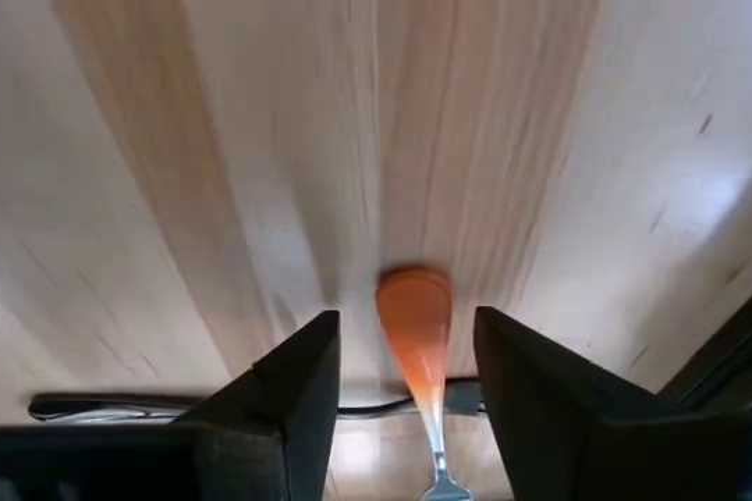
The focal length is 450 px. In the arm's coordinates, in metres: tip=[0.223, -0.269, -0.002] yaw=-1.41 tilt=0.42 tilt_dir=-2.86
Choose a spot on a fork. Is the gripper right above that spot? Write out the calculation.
Fork: pixel (418, 334)
Where the gripper would land: (409, 325)
Gap right in the picture: about 0.002 m
Gap up in the picture: about -0.003 m
Picture right, in the arm's axes = (cos(yaw), sin(yaw)) = (cos(-1.41), sin(-1.41)) = (0.160, -0.987)
Picture up, in the arm's axes = (-sin(yaw), cos(yaw)) = (0.987, 0.160)
Move = gap right * picture right + gap up * picture up = 0.002 * (0.160, -0.987) + (-0.003) * (0.987, 0.160) = (-0.003, -0.002) m
New position = tip + move = (0.223, -0.269) + (-0.003, -0.002) = (0.220, -0.271) m
Length of the move = sqrt((-0.003)^2 + (-0.002)^2) = 0.004 m
Lined up (within 0.02 m)? 0.004 < 0.02, so yes
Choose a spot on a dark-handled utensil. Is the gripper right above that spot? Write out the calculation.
Dark-handled utensil: pixel (121, 407)
Where the gripper would land: (409, 325)
Gap right in the picture: about -0.090 m
Gap up in the picture: about -0.050 m
Picture right, in the arm's axes = (cos(yaw), sin(yaw)) = (cos(-1.41), sin(-1.41)) = (0.160, -0.987)
Picture up, in the arm's axes = (-sin(yaw), cos(yaw)) = (0.987, 0.160)
Move = gap right * picture right + gap up * picture up = -0.090 * (0.160, -0.987) + (-0.050) * (0.987, 0.160) = (-0.064, 0.081) m
New position = tip + move = (0.223, -0.269) + (-0.064, 0.081) = (0.159, -0.188) m
Length of the move = sqrt((-0.064)^2 + 0.081^2) = 0.103 m
Lined up (within 0.02 m)? 0.103 >= 0.02, so no
